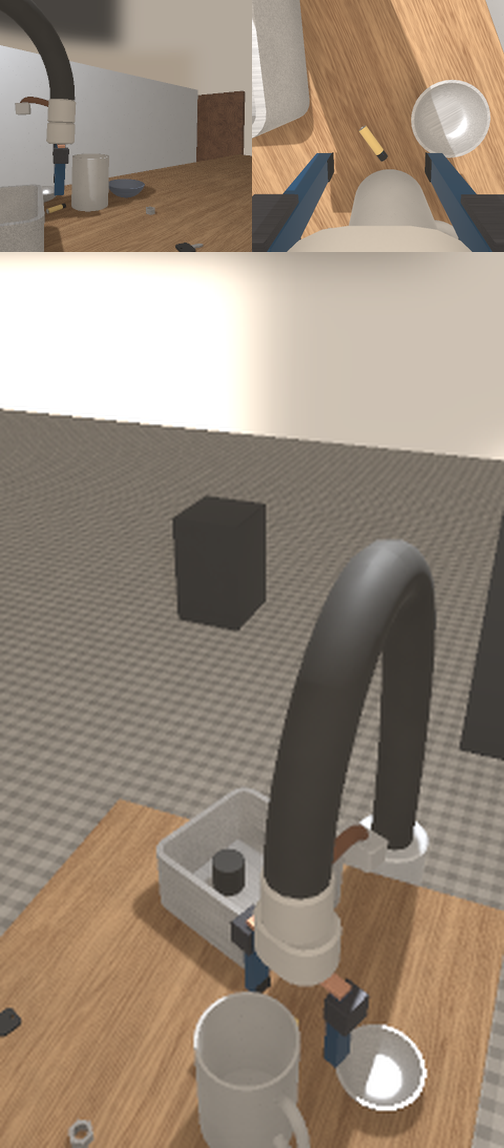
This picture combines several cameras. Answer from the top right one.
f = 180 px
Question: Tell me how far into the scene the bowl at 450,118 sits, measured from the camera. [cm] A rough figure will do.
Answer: 20 cm, roughly.

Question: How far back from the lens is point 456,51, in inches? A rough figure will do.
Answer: Roughly 7 in.

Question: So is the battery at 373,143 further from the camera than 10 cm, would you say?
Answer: yes

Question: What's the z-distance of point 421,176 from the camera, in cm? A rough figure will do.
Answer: 22 cm, roughly.

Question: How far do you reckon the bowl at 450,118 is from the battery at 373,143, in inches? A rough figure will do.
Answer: My estimate is 4 in.

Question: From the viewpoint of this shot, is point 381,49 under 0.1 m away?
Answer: no

